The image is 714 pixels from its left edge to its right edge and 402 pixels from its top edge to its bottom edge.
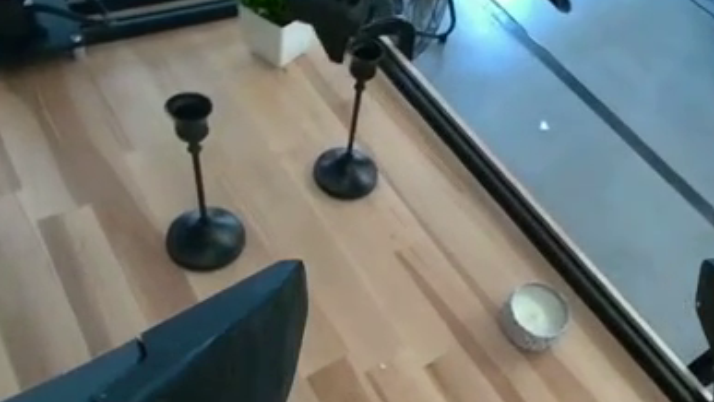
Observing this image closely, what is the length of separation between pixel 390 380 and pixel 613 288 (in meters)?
0.251

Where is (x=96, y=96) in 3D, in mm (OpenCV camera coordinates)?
(-278, -114, 697)

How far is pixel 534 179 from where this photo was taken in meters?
1.892

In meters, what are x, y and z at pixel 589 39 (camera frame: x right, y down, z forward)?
(1.009, -0.703, 2.446)

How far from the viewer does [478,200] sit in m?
0.664

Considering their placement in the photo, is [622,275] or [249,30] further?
[622,275]

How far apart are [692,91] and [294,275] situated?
2.683m

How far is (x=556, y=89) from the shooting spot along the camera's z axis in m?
2.196

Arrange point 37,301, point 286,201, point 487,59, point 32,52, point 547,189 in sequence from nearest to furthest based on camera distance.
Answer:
point 37,301, point 286,201, point 32,52, point 547,189, point 487,59

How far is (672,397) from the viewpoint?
534mm

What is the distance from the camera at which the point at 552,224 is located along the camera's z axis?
631 mm

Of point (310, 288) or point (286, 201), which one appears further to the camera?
point (286, 201)

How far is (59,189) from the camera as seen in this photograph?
61.7 cm

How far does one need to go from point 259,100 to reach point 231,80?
4.7cm

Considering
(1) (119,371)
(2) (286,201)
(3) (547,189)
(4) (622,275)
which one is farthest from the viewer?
(3) (547,189)

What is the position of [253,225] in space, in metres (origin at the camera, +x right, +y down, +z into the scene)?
(-0.098, 0.024, 0.614)

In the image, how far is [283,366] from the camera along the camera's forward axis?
0.098m

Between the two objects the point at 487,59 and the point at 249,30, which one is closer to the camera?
the point at 249,30

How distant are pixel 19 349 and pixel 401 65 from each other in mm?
497

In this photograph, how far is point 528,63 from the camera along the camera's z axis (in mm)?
2270

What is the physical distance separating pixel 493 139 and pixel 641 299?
2.312 feet

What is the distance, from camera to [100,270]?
569mm

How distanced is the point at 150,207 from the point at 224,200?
0.067 meters
